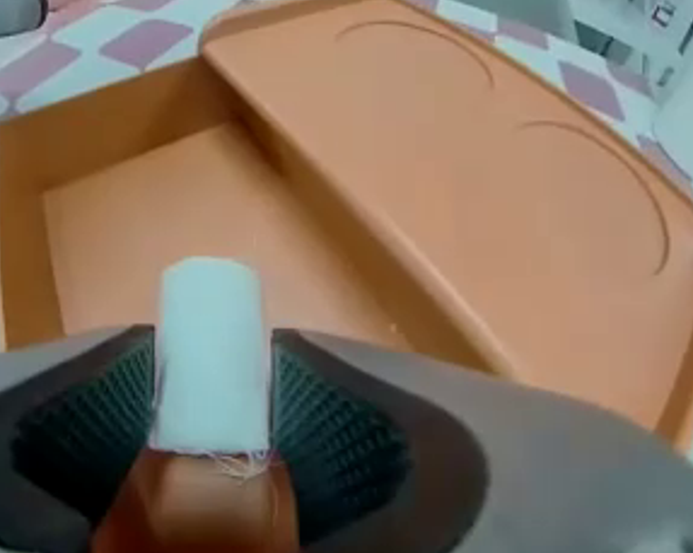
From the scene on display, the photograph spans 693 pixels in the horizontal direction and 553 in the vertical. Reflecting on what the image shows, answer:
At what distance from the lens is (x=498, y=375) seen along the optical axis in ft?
0.363

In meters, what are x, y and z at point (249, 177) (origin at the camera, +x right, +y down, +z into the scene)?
(-0.052, -0.053, 0.193)

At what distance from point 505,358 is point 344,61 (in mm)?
139

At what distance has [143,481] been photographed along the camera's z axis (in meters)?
0.132

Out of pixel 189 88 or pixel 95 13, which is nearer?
pixel 189 88

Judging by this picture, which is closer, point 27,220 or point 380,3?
point 27,220

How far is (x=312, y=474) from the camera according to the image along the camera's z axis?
4.29 inches

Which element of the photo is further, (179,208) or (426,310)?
(179,208)

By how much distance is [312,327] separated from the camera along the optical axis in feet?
0.547

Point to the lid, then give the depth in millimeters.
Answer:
[464,167], 141 millimeters

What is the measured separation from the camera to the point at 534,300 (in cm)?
12.0

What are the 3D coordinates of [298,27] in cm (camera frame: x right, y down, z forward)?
(-1.8, -13.0, 16.6)

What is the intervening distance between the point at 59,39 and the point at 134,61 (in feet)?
0.351

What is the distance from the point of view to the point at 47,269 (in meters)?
0.136

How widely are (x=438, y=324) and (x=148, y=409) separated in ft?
0.312

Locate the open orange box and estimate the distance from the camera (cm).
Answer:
[138,208], 16.9 cm

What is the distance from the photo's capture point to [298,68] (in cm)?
15.0

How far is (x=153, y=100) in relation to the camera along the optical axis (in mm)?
156

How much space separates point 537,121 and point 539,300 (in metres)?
0.091
